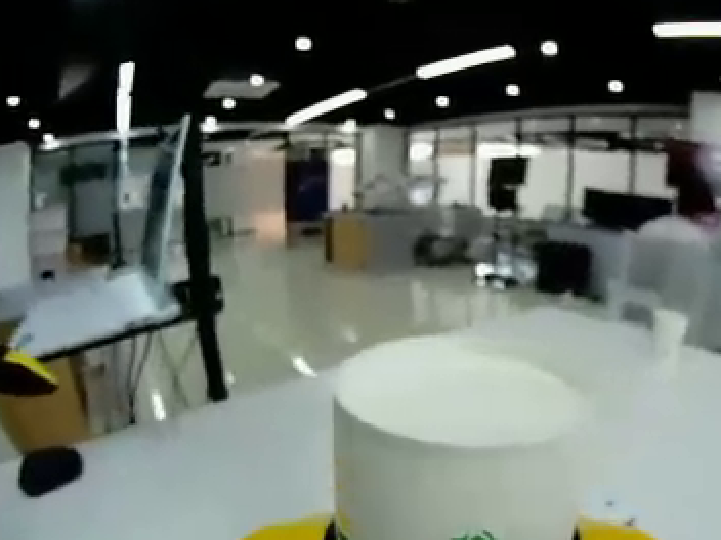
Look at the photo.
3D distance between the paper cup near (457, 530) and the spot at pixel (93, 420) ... 2.22 m
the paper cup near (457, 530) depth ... 0.06 m
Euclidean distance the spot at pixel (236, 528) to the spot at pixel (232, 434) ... 0.18 m
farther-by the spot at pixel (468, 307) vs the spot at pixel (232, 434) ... 3.59 m
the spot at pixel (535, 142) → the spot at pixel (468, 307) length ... 3.02 m
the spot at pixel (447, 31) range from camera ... 3.98 m
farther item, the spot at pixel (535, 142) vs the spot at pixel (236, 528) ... the spot at pixel (535, 142)
